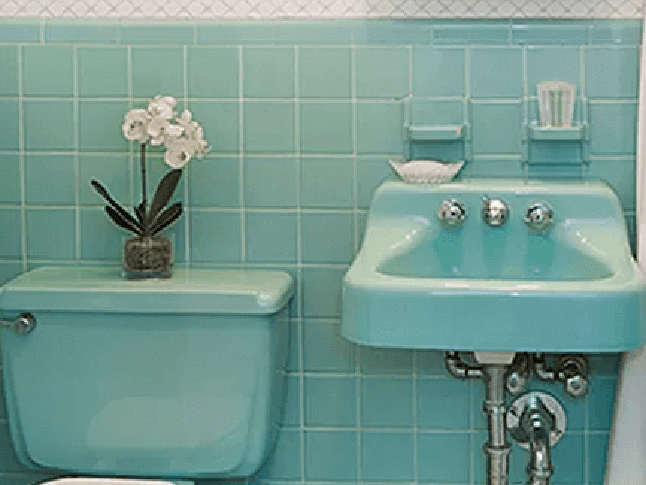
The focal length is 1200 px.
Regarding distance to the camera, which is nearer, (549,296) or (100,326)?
(549,296)

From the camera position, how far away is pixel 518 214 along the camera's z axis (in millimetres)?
2177

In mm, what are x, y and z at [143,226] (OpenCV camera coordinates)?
(-332, -34, 2333)

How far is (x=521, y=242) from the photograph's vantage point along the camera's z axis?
2182mm

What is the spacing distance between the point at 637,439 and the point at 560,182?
499mm

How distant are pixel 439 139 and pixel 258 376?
56cm

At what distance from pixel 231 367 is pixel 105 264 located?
15.7 inches

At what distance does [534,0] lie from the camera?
7.40 feet

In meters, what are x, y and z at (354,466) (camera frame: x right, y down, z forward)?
(0.07, 0.44, 2.44)

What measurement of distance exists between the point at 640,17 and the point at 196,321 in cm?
101

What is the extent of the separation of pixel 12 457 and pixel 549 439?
3.53 feet

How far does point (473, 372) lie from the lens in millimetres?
2224

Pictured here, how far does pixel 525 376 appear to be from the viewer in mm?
2214

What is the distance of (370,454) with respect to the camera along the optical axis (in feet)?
7.96

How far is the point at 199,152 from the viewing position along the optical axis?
228 centimetres

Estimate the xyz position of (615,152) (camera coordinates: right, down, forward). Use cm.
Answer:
(56, -17, 227)

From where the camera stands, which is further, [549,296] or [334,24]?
[334,24]

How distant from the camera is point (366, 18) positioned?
232 cm

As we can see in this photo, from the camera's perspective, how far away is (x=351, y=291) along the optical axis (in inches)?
76.1

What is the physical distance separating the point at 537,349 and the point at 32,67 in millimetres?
1181
